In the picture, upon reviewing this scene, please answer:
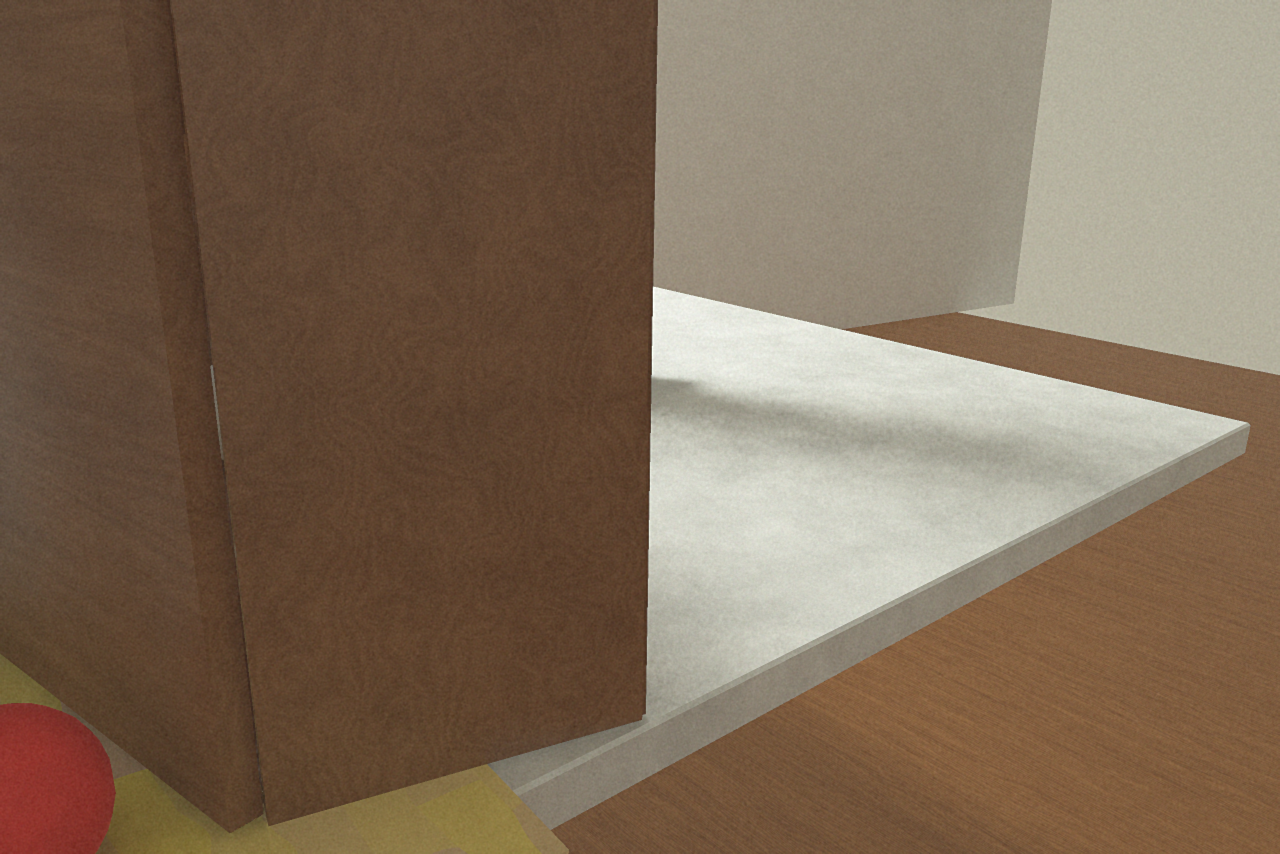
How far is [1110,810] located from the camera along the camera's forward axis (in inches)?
67.45

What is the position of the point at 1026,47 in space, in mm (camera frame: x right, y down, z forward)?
(1826, -1793, 5044)

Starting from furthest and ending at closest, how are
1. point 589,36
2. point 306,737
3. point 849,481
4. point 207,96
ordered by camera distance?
point 849,481
point 306,737
point 589,36
point 207,96

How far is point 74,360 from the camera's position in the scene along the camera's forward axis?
0.38 m

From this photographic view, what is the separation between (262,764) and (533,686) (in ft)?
0.35

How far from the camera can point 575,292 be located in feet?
1.30

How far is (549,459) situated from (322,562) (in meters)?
0.09

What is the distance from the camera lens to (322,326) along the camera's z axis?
1.169 feet

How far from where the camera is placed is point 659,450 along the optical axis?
2.648ft

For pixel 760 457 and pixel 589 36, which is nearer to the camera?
pixel 589 36

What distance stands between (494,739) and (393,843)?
0.06 metres

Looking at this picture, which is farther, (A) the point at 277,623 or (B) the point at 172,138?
(A) the point at 277,623

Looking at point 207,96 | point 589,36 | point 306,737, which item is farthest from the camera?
point 306,737

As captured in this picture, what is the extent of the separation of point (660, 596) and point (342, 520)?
242 mm

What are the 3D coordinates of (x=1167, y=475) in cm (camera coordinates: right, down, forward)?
(39.4, 3.6, 79.7)

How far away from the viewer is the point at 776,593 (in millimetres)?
588

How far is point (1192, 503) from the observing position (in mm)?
2954

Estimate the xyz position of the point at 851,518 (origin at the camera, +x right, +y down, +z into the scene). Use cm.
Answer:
(13.6, 5.9, 68.9)

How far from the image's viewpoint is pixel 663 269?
14.067 ft

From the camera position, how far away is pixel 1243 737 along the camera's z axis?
1908 mm

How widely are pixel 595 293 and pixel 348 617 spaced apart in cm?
15.0

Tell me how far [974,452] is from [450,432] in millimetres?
533

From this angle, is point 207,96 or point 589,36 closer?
point 207,96
